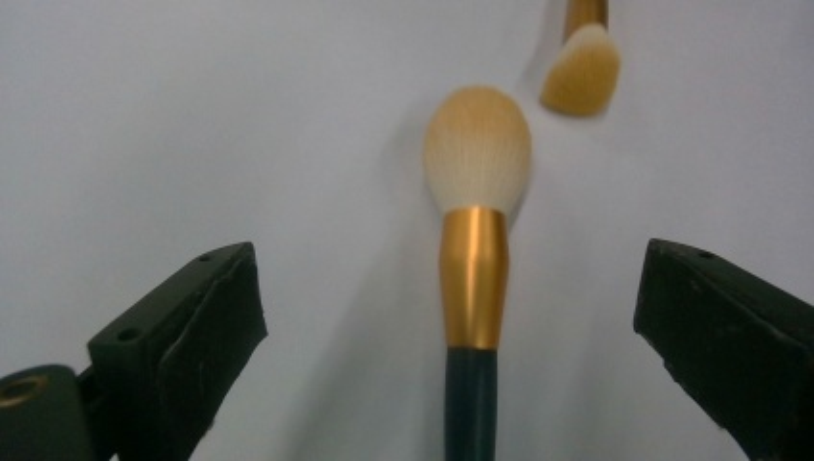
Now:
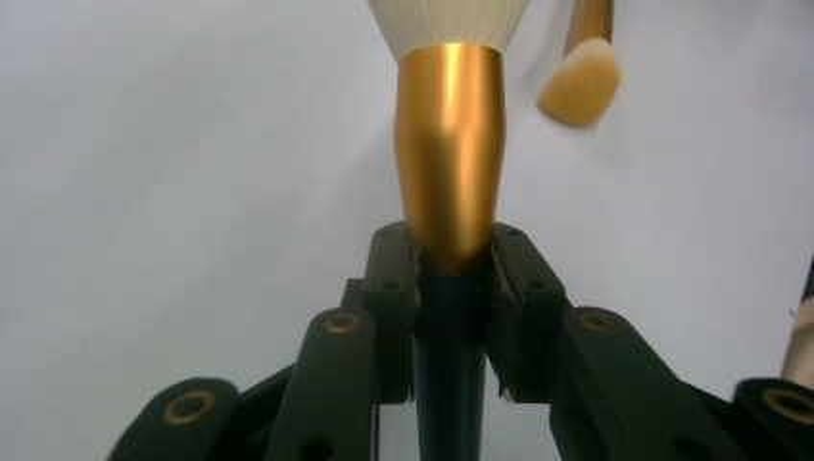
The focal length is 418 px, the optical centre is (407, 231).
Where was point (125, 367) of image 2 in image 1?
hidden
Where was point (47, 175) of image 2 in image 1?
[105, 241]
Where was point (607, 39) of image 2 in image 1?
[602, 22]
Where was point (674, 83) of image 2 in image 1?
[690, 51]
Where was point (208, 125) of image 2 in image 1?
[230, 176]
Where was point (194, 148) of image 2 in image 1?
[220, 199]
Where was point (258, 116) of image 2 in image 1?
[272, 160]
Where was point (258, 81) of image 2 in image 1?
[269, 129]
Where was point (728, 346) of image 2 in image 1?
hidden
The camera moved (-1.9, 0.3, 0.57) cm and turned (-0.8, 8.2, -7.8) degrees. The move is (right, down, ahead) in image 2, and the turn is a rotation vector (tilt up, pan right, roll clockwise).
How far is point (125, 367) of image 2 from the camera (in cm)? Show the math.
Match in image 1: hidden, so can't triangulate
Depth: about 12.5 cm
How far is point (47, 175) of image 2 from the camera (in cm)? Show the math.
Match in image 1: (105, 241)
Lens distortion: small
Without the rotation = (105, 241) rotated by (0.8, -8.2, 7.8) degrees = (5, 185)
Parallax in x = 5 - 47 = -42 px
Pixels from centre = 5 - 407 = -402 px
Depth = (focal length * move right - pixels from centre * move ahead) / parallax = (418 * (-1.9) - (-402) * 0.57) / (-42) = (-794.2 - (-229.14)) / (-42) = -565.06 / (-42) = 13.5 cm
